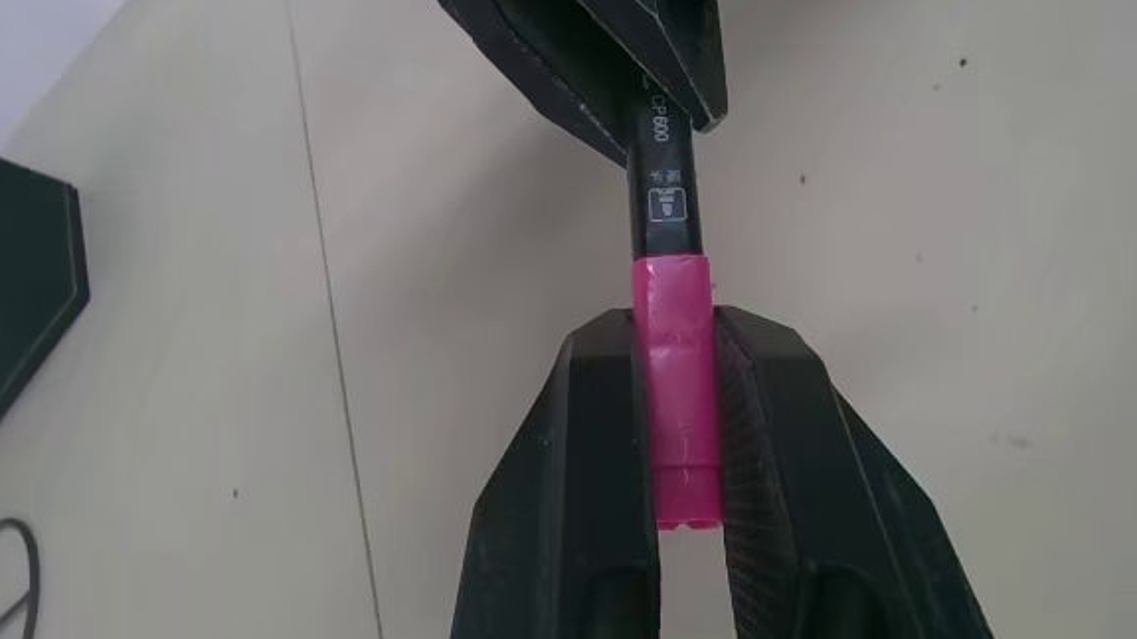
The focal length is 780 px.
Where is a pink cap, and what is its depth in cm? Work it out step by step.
Position in the image: (671, 283)
Edges: (669, 255), (691, 527)
Size in the image = √((691 - 669)² + (527 - 255)²) = 273 px
Real size ≈ 3.2 cm
Distance from the camera = focal length × real size / size in the image = 780 × 3.2 / 273 = 9.1 cm
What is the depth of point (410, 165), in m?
0.29
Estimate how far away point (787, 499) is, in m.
0.06
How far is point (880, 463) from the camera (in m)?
0.07
